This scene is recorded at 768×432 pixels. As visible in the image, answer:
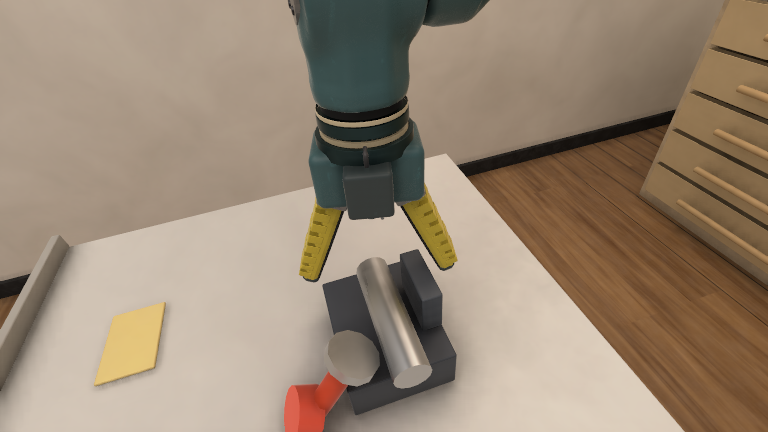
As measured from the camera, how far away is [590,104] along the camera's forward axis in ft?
6.66

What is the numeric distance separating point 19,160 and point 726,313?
257.9cm

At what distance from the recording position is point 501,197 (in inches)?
74.91

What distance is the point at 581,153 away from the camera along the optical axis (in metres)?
2.13

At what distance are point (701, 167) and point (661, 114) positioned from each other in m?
0.93

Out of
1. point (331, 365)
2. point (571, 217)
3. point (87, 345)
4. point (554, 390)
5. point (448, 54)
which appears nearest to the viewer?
point (331, 365)

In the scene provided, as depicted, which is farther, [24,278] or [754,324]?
[24,278]

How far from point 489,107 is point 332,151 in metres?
1.76

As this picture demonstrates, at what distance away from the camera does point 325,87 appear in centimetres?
22.4

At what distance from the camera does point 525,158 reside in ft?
6.90

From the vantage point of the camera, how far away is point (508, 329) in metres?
0.40

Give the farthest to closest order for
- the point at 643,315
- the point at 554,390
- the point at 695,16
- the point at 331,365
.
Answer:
the point at 695,16
the point at 643,315
the point at 554,390
the point at 331,365

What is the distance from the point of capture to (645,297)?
139.9cm

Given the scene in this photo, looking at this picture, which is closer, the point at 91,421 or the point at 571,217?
the point at 91,421

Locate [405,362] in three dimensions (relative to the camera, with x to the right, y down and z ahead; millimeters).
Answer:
(15, 103, 268)

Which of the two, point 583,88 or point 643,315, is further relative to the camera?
point 583,88

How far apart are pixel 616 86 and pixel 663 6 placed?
15.10 inches

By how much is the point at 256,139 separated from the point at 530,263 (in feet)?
4.58

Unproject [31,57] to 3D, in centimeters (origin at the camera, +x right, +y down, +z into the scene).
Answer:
(-112.6, -50.6, 121.3)

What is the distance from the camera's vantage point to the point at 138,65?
1313mm

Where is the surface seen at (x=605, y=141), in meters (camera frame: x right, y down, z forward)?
(1.284, -0.432, 2.201)

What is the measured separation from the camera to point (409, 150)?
254 mm

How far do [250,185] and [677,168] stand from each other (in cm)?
182.7
